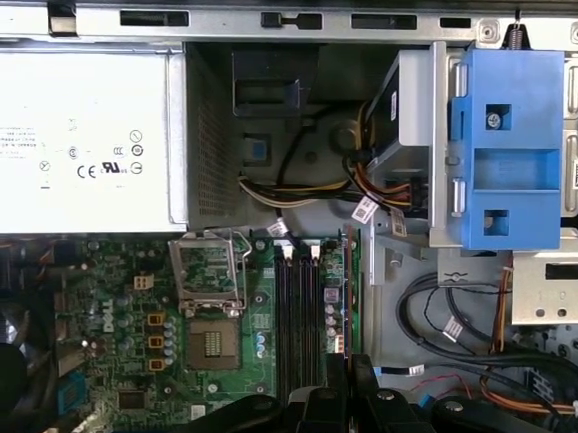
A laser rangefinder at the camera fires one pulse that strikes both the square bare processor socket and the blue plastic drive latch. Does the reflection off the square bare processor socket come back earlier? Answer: No
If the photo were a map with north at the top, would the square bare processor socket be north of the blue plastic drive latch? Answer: No
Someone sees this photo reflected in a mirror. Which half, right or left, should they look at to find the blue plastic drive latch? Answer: Left
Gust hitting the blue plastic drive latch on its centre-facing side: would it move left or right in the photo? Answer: Right
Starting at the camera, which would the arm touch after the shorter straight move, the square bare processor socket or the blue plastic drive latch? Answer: The blue plastic drive latch
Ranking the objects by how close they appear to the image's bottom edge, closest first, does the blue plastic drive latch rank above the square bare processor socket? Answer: No
